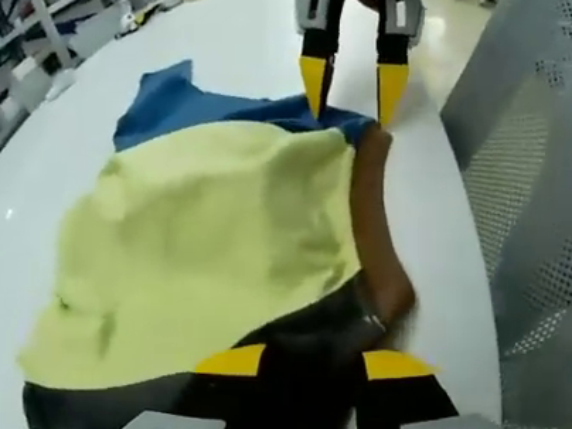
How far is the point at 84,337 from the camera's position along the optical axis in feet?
0.518

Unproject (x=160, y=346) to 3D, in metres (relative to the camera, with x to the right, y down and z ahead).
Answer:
(-0.070, 0.071, 0.144)

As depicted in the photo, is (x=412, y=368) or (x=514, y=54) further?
(x=514, y=54)

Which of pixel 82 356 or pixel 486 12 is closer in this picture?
pixel 82 356

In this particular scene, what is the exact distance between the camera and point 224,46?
1.372ft

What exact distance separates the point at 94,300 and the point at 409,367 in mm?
194

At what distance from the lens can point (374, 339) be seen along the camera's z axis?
116 millimetres

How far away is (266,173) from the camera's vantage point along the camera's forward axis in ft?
0.532

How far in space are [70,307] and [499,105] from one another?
340 mm

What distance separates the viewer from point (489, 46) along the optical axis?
0.483ft

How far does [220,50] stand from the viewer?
1.343 ft

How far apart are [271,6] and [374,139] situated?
534 mm

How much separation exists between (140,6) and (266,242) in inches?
154.36

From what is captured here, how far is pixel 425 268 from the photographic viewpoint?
0.140 m

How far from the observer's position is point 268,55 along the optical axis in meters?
0.343

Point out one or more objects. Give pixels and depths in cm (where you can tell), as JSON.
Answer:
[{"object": "yellow panel", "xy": [213, 242], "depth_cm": 16.3}, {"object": "white table", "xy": [29, 157]}, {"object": "brown strip", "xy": [382, 228], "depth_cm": 15.8}]

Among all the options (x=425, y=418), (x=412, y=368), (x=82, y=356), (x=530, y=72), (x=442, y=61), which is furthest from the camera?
(x=442, y=61)

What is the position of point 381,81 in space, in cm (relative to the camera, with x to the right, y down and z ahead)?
(6.4, -9.3, 18.7)
